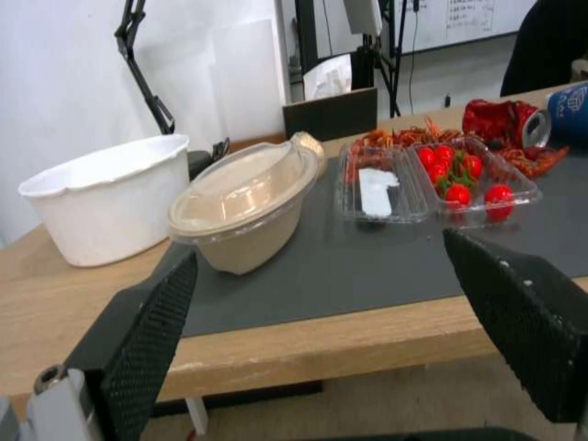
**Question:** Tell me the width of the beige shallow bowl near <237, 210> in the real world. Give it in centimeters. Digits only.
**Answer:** 13.1

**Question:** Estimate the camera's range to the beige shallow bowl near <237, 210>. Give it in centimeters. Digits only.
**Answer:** 28.4

